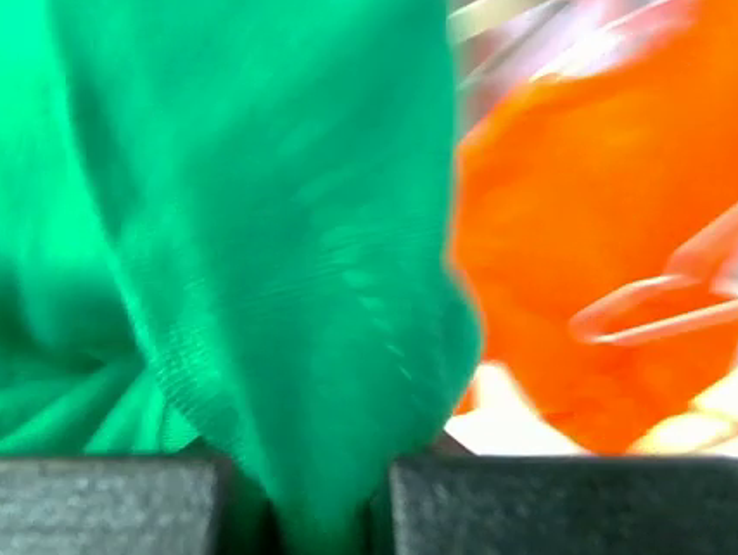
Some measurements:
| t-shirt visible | YES |
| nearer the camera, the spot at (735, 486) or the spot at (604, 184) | The spot at (735, 486) |
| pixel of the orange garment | (623, 242) |
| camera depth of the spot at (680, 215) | 67.9 cm |
